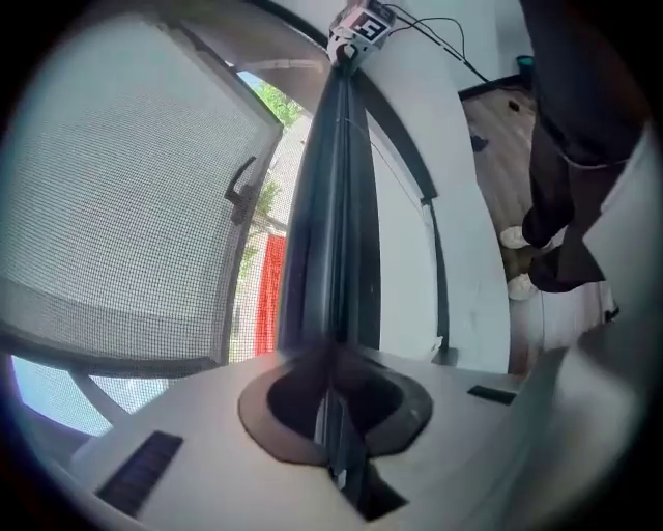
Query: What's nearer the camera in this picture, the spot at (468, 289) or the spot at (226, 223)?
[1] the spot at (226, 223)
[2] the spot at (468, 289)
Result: [1]
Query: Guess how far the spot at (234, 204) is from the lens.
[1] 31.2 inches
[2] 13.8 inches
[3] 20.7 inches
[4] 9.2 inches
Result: [2]
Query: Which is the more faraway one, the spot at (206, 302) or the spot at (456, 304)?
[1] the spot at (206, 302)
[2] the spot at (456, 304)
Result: [2]
